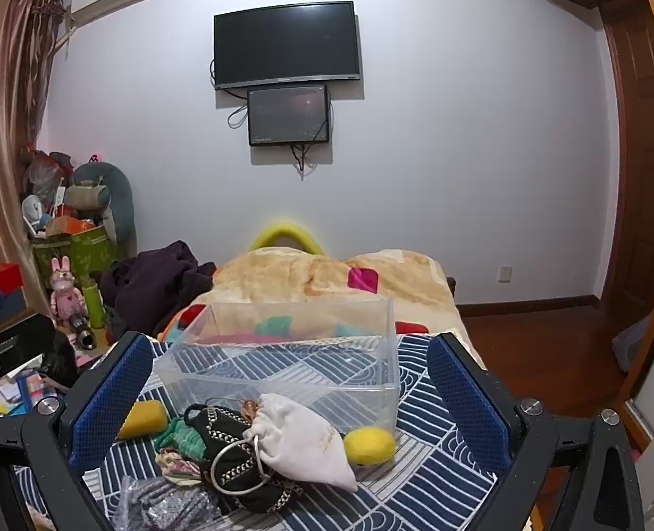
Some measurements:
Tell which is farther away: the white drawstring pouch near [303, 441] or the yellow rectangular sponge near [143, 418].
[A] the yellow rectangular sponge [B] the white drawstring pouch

[A]

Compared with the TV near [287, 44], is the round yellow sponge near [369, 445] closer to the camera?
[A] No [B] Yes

[B]

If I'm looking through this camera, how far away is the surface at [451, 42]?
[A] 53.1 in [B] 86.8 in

[A]

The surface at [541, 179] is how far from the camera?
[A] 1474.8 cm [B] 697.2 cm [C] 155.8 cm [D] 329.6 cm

[C]

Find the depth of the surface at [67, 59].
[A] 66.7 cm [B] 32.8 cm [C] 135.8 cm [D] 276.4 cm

[C]

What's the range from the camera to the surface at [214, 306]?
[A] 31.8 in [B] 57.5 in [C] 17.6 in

[C]

